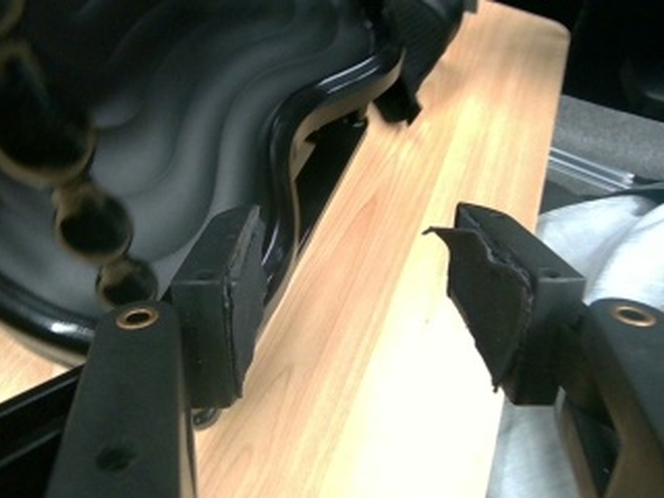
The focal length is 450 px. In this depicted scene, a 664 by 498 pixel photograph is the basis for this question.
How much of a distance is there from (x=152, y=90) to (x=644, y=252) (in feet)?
1.06

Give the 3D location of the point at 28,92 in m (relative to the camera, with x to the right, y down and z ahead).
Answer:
(-0.051, -0.027, 0.074)

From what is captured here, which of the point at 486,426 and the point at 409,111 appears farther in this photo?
the point at 409,111

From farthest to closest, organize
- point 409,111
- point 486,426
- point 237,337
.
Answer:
point 409,111 → point 486,426 → point 237,337

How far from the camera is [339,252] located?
0.31 m

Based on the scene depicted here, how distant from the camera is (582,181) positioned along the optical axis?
1271 millimetres

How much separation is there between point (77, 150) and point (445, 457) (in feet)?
0.79

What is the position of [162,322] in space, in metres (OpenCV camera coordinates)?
(-0.028, 0.012, 0.073)

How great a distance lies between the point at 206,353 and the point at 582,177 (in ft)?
4.59

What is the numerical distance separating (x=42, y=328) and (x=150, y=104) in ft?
0.36

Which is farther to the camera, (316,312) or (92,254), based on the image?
(316,312)

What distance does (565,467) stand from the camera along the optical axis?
303mm

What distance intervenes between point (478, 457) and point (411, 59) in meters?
0.30

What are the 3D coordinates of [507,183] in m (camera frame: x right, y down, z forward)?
(0.142, -0.053, 0.365)

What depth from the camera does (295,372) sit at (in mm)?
265

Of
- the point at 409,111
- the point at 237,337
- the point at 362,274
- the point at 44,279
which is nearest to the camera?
the point at 237,337

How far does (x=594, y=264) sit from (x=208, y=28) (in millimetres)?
318

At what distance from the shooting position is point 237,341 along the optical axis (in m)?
0.08

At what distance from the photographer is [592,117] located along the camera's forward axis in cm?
133.8

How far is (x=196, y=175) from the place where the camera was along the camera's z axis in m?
0.20

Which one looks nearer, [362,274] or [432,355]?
[432,355]

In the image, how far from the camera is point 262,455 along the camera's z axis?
0.784 feet

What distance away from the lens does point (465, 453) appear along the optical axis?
0.825 ft
